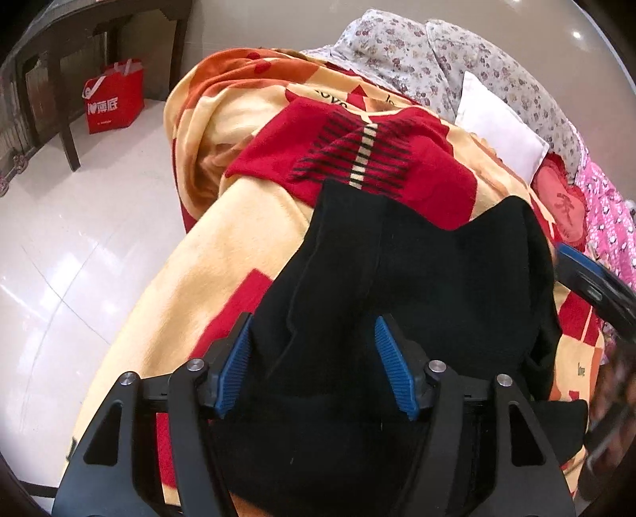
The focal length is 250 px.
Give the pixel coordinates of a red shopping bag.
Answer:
[113,101]

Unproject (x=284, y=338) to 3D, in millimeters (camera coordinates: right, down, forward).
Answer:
(-16, 40, 120)

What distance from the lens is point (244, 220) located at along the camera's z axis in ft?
0.57

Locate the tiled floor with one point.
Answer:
[72,238]

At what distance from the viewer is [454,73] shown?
1.733 feet

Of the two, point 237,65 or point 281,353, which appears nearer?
point 281,353

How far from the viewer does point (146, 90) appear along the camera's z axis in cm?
101.5

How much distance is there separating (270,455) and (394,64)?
2.965ft

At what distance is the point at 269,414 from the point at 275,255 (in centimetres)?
10.2

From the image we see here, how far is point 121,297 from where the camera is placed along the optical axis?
561mm

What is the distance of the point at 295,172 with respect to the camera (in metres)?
0.20

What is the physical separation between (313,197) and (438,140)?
0.17m

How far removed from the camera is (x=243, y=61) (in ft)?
0.94

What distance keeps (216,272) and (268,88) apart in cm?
26.8

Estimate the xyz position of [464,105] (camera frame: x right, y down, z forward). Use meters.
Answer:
(0.453, -0.469, 0.525)

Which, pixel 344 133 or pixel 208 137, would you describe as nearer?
pixel 344 133

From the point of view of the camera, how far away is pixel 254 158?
203 mm

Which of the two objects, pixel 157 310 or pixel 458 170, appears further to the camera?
pixel 458 170

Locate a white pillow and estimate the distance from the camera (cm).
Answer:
(497,123), 49.9 cm

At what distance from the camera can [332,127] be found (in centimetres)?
20.4
